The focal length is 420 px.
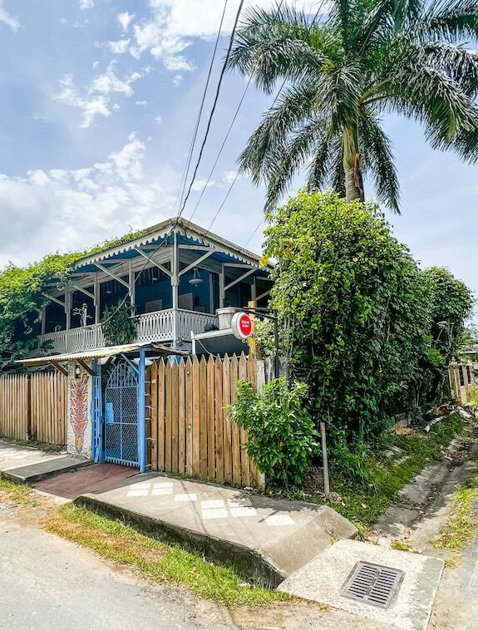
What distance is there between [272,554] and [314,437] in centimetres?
332

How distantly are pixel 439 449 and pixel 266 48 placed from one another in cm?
1077

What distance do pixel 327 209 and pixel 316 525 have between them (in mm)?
4526

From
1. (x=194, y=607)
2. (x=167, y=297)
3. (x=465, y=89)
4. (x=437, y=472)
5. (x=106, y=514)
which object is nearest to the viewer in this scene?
(x=194, y=607)

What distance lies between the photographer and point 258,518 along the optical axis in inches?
206

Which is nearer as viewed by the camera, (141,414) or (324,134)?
(141,414)

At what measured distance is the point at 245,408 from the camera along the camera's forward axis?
6.07 m

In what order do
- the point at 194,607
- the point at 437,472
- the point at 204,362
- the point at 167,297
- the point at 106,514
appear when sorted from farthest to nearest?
the point at 167,297 > the point at 437,472 > the point at 204,362 > the point at 106,514 > the point at 194,607

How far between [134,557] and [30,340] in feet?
42.4

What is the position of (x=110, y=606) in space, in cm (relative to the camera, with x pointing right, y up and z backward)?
(-107, -240, -364)

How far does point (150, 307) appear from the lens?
16.8 m

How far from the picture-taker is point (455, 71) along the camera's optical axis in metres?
10.2

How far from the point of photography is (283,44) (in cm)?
1043

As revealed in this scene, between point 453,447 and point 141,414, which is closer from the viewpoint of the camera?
point 141,414

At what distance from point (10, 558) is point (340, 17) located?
13.1 m

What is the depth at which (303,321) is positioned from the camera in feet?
22.4

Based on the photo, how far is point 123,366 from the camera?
8.81 m

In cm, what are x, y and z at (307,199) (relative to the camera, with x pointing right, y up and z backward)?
(116, 198, -713)

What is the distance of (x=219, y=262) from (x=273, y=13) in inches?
303

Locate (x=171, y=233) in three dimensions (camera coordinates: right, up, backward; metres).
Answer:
(-1.93, 2.36, -11.81)

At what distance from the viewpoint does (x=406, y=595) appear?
3786mm

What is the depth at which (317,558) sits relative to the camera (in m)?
4.50

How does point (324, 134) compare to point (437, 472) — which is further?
point (324, 134)
